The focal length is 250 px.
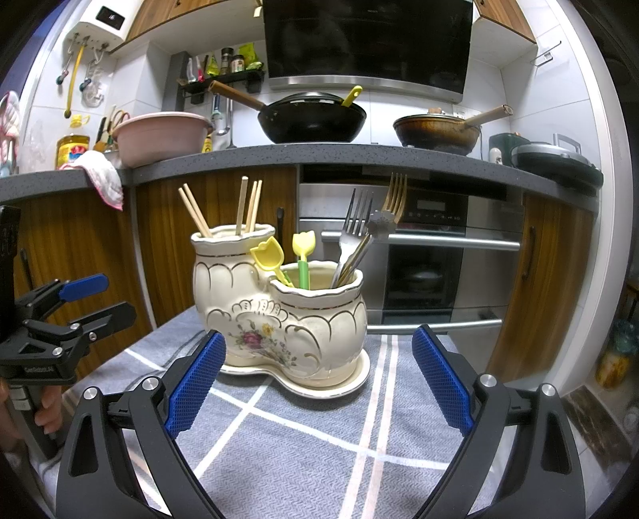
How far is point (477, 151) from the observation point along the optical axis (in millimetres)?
887

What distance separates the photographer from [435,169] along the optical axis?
44.7 centimetres

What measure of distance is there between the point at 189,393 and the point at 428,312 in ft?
1.95

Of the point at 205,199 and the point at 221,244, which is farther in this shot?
the point at 205,199

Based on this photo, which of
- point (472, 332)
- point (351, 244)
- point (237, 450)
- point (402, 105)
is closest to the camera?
point (237, 450)

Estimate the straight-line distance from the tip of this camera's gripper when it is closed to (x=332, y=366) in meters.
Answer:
0.08

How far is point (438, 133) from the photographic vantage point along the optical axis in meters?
0.62

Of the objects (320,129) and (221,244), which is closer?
(221,244)

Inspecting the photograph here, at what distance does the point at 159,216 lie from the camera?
0.54m

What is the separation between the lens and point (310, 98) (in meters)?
0.57

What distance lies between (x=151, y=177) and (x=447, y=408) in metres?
0.68

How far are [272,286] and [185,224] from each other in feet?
1.54

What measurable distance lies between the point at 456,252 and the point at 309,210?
0.36m

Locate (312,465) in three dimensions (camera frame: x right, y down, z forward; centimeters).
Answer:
(-0.6, 15.4, 14.1)

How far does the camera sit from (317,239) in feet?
1.74

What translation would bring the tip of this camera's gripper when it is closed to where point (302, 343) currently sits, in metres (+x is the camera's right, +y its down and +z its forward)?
(-0.015, 0.025, 0.052)

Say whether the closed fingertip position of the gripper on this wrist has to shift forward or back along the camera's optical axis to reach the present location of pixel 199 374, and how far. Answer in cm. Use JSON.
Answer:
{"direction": "back", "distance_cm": 5.1}

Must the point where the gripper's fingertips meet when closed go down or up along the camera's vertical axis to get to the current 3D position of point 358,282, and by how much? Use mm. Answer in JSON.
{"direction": "up", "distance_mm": 22}

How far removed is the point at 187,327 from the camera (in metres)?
0.32

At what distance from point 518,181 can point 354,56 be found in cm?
82.2

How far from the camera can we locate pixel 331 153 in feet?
1.49

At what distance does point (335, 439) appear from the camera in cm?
16.7

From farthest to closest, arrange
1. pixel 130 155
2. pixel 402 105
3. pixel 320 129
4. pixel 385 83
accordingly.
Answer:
1. pixel 402 105
2. pixel 385 83
3. pixel 320 129
4. pixel 130 155

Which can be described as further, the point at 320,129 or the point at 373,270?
the point at 320,129

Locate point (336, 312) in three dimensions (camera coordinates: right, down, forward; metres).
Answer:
(0.012, 0.037, 0.183)

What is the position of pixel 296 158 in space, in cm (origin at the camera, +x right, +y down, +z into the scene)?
(-4.7, -21.1, 45.9)

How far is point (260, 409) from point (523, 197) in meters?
0.73
